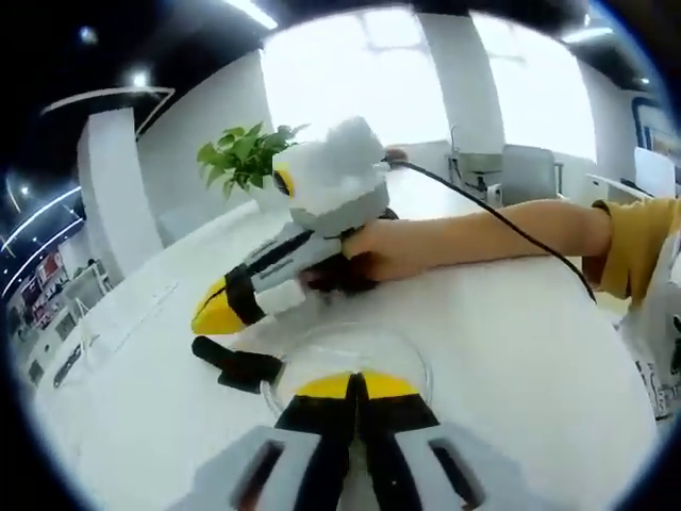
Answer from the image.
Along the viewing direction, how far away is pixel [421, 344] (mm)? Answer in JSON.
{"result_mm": 144}
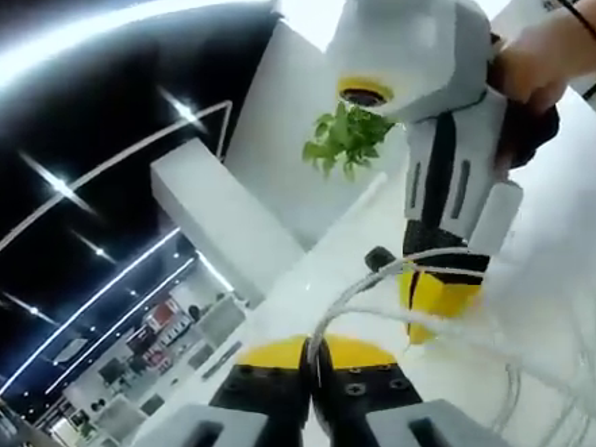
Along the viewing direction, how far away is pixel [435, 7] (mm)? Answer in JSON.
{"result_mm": 79}
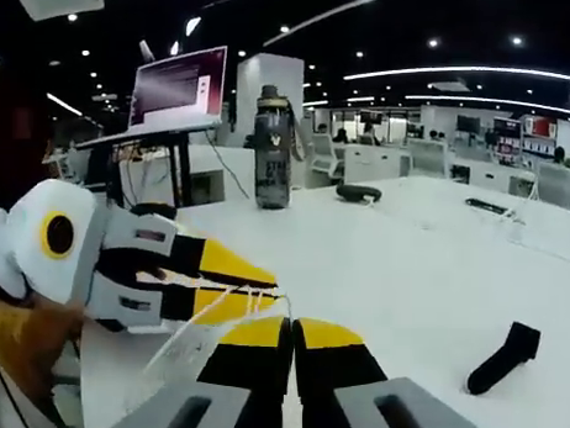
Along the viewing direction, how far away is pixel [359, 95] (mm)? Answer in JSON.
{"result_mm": 4982}
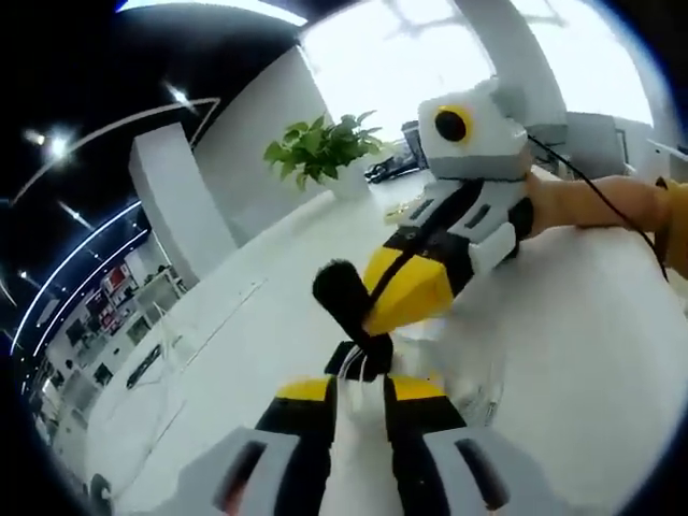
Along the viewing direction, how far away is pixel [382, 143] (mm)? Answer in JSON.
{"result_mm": 774}
